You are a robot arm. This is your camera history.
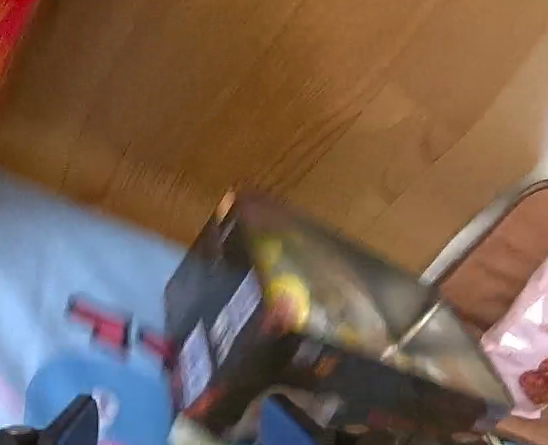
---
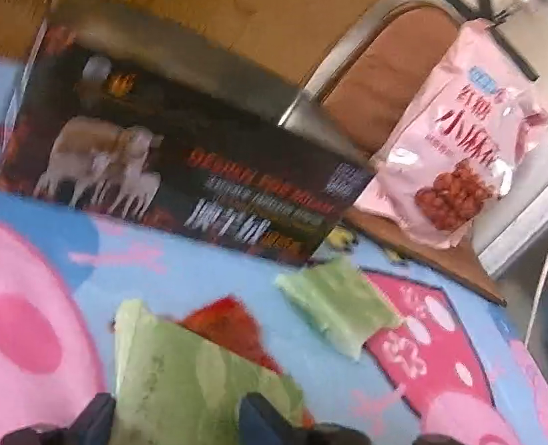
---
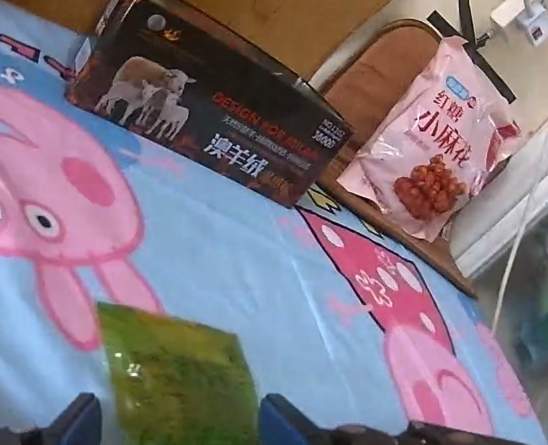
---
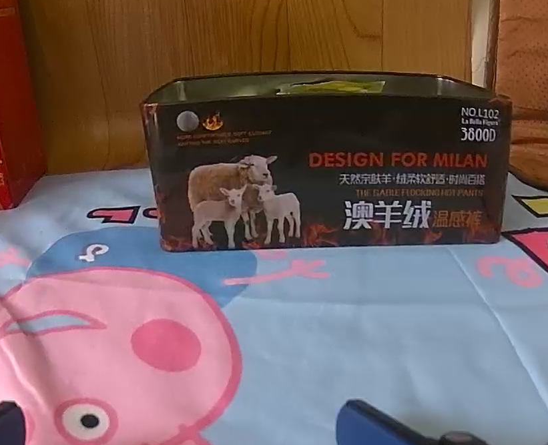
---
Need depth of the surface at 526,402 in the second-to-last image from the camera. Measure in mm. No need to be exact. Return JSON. {"value_mm": 541}
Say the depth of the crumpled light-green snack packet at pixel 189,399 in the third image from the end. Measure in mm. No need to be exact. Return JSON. {"value_mm": 142}
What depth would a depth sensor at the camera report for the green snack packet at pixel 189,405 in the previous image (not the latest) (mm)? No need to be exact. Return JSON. {"value_mm": 165}
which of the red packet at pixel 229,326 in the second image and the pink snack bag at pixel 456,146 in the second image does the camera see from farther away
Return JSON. {"value": "pink snack bag"}
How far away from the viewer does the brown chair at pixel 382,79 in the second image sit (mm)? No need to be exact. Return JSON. {"value_mm": 501}
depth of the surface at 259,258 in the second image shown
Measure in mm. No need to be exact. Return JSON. {"value_mm": 300}
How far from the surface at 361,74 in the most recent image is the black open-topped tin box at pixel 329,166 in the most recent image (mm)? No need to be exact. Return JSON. {"value_mm": 134}
